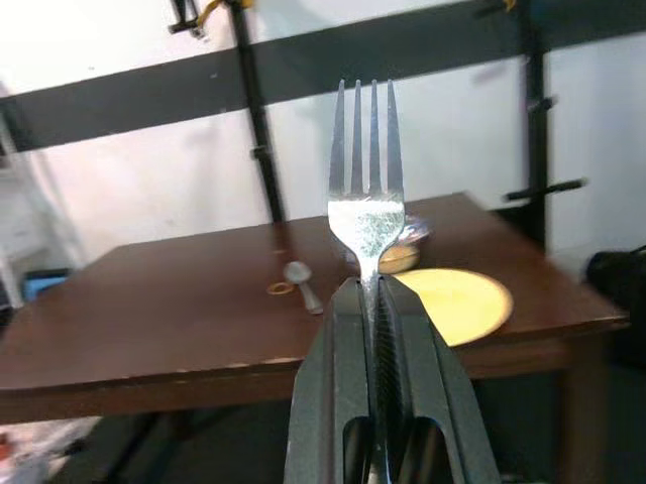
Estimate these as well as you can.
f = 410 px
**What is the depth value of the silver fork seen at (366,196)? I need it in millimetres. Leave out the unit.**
127

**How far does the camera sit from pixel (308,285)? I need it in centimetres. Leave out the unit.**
62.1

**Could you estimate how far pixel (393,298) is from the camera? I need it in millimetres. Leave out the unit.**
93

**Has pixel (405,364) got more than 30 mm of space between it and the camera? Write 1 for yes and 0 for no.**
1

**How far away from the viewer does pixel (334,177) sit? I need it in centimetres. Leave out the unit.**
13.3

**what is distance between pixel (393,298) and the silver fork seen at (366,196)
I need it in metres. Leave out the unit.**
0.043

